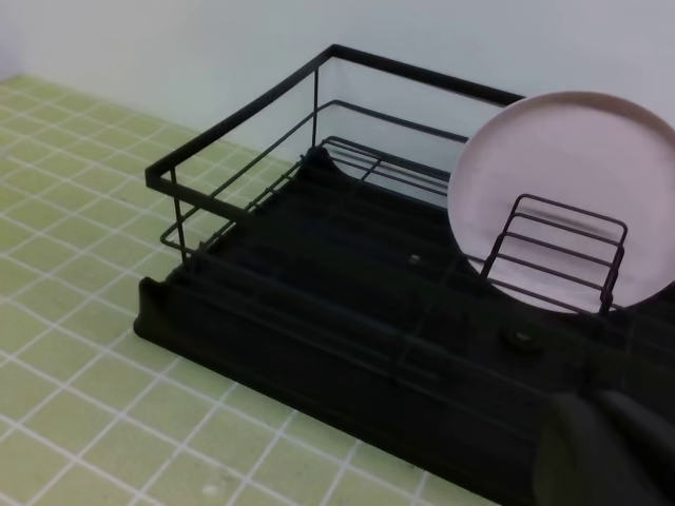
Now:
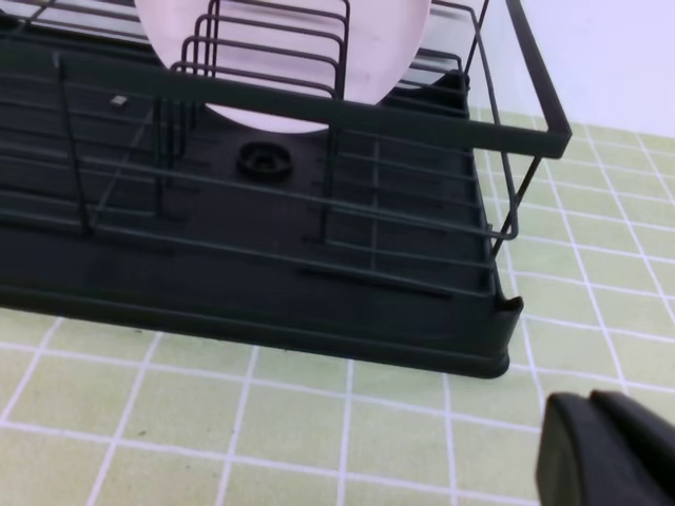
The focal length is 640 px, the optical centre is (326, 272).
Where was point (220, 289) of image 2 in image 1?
[478, 448]
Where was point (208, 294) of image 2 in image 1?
[468, 451]
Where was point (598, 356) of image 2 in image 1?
out of view
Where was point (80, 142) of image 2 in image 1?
[384, 296]
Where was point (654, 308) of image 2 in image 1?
out of view
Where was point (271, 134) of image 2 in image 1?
[533, 310]
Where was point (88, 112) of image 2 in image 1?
[391, 269]
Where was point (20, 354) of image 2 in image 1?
[331, 464]
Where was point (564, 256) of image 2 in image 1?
out of view
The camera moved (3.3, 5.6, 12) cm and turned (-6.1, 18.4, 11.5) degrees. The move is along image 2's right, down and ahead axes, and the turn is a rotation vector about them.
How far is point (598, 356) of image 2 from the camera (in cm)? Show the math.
Match in image 1: out of view, so can't triangulate
Depth ~ 37.8 cm
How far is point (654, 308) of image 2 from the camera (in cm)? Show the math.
Match in image 1: out of view, so can't triangulate
Depth ~ 42.0 cm
